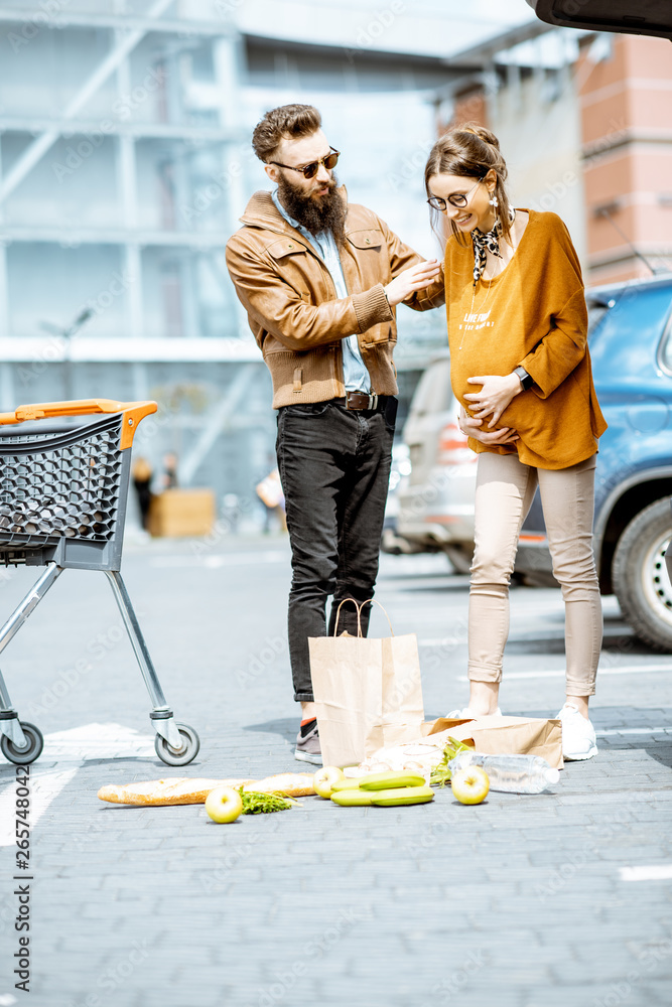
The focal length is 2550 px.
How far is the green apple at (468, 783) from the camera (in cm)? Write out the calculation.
Endpoints: (470, 765), (470, 804)
Real size ≈ 11.0 cm
Size in the image = 804 - 765 = 39 px
Depth = focal length × real size / size in the image = 2550 × 11.0 / 39 = 719.2 cm
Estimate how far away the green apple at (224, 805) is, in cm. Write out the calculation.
Endpoints: (204, 804), (242, 804)
Real size ≈ 10.6 cm
Size in the image = 242 - 204 = 38 px
Depth = focal length × real size / size in the image = 2550 × 10.6 / 38 = 711.3 cm
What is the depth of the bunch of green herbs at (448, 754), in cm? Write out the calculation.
Endpoints: (456, 739), (431, 785)
Real size ≈ 16.0 cm
Size in the image = √((456 - 431)² + (785 - 739)²) = 52 px
Depth = focal length × real size / size in the image = 2550 × 16.0 / 52 = 784.6 cm
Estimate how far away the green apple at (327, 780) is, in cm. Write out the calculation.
Endpoints: (337, 767), (317, 794)
Real size ≈ 10.0 cm
Size in the image = √((337 - 317)² + (794 - 767)²) = 34 px
Depth = focal length × real size / size in the image = 2550 × 10.0 / 34 = 750.0 cm
